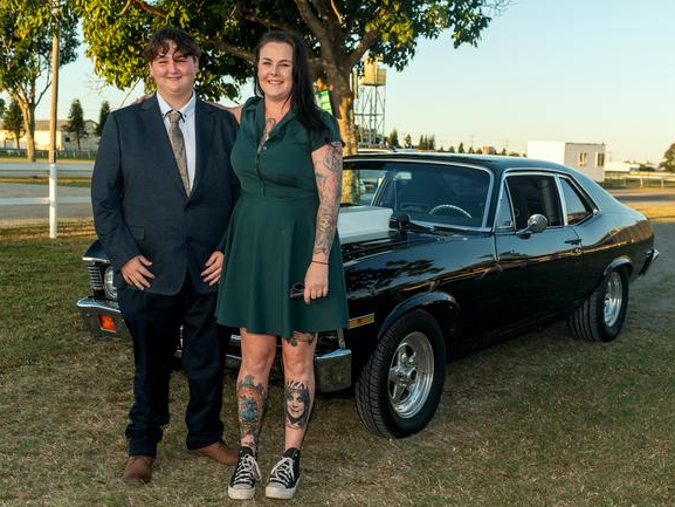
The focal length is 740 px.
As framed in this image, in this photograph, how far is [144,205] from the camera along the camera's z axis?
317cm

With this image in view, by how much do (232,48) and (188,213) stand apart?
34.3 feet

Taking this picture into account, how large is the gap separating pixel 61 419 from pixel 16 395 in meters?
0.54

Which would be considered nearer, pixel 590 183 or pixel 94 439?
pixel 94 439

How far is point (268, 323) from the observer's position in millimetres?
3034

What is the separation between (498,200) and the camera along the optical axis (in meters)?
4.77

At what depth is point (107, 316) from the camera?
13.7 feet

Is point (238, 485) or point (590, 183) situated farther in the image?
point (590, 183)

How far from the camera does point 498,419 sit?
4357 mm

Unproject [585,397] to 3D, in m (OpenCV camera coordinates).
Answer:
(1.59, 0.92, 4.78)

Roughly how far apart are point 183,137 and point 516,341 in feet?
12.9

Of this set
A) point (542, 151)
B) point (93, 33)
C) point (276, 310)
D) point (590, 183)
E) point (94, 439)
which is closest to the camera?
point (276, 310)

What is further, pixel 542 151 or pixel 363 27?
pixel 542 151

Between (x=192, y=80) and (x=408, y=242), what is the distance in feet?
5.18

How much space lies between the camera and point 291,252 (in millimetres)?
2984

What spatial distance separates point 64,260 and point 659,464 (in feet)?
25.8

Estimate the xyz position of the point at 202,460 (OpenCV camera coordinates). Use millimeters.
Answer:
(-662, 1019, 3642)

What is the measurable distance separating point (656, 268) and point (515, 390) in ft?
22.5

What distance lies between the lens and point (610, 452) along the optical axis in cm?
387

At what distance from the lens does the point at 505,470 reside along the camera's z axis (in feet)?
11.9

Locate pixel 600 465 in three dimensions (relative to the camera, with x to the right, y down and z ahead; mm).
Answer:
(1308, 1053, 3705)

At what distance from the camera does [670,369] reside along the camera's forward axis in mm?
5443

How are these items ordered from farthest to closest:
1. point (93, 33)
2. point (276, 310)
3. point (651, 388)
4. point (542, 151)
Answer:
point (542, 151), point (93, 33), point (651, 388), point (276, 310)
